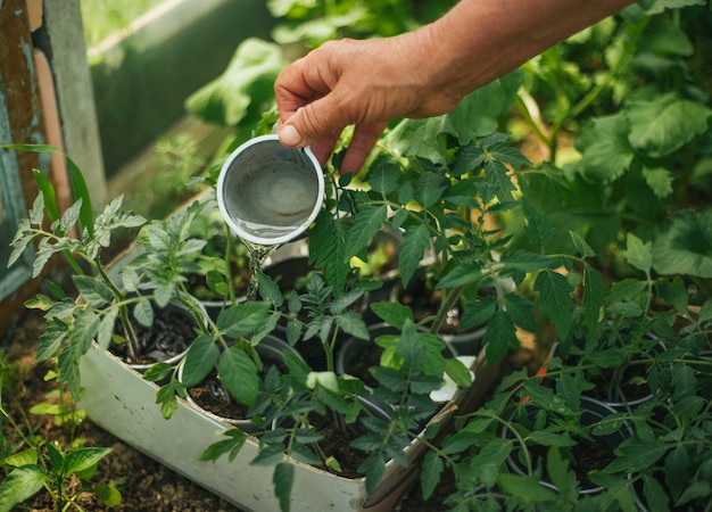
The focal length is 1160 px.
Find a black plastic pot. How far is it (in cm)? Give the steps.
Location: (586, 419)
Endpoints: (507, 457), (627, 428)
Apparent size = √((627 - 507)² + (457 - 428)²) = 123 px
Physical size ≈ 9.1 cm
Distance = focal length × physical size / apparent size = 1160 × 9.1 / 123 = 85.8 cm
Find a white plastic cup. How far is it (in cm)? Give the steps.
Location: (270, 191)
Endpoints: (231, 228), (311, 151)
Apparent size = √((311 - 231)² + (228 - 151)²) = 111 px
Physical size ≈ 7.7 cm
Distance = focal length × physical size / apparent size = 1160 × 7.7 / 111 = 80.5 cm
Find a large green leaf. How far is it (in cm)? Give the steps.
Location: (239, 84)
Endpoints: (203, 118), (279, 47)
Apparent size = √((279 - 203)² + (118 - 47)²) = 104 px
Physical size ≈ 9.6 cm
Distance = focal length × physical size / apparent size = 1160 × 9.6 / 104 = 107.1 cm
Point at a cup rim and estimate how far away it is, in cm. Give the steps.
Location: (283, 237)
Endpoints: (216, 186), (321, 203)
Apparent size = √((321 - 216)² + (203 - 186)²) = 106 px
Physical size ≈ 7.1 cm
Distance = focal length × physical size / apparent size = 1160 × 7.1 / 106 = 77.7 cm
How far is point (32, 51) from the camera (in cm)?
91.7
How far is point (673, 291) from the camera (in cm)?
84.7
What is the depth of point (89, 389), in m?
0.874
